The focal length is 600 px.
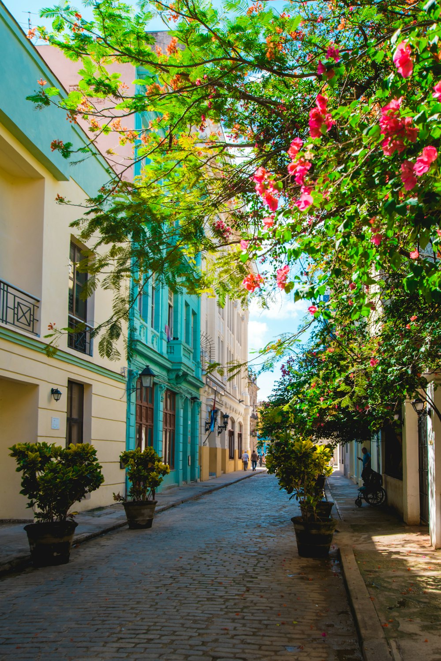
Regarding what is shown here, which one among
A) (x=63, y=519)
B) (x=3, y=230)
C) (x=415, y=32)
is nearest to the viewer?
(x=415, y=32)

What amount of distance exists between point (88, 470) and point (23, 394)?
4.23 metres

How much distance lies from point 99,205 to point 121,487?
1262 cm

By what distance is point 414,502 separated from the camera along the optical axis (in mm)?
12320

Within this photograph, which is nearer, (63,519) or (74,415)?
(63,519)

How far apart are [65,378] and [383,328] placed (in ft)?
25.1

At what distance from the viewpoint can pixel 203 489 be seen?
75.6 ft

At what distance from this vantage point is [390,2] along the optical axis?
6930 millimetres

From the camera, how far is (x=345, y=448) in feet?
122

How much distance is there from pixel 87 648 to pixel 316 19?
8002 mm

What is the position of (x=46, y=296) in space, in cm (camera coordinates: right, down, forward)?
(-378, -74, 1298)

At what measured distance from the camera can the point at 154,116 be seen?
1898cm

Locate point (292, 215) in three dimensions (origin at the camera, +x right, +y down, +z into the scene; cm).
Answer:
(53, -84, 439)

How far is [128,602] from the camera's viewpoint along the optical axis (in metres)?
6.48

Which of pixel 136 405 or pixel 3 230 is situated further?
pixel 136 405

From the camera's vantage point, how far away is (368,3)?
6.86 meters

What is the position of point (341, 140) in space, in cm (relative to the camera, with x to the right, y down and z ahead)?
(98, -153, 484)

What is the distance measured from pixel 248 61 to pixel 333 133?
2.22 m

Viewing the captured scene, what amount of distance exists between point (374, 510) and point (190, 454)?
13.2 meters

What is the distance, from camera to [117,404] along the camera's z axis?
17469mm

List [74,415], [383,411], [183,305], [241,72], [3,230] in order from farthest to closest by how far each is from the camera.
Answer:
[183,305], [74,415], [3,230], [383,411], [241,72]

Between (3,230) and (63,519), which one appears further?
(3,230)

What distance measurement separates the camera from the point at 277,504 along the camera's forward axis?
18.0 metres
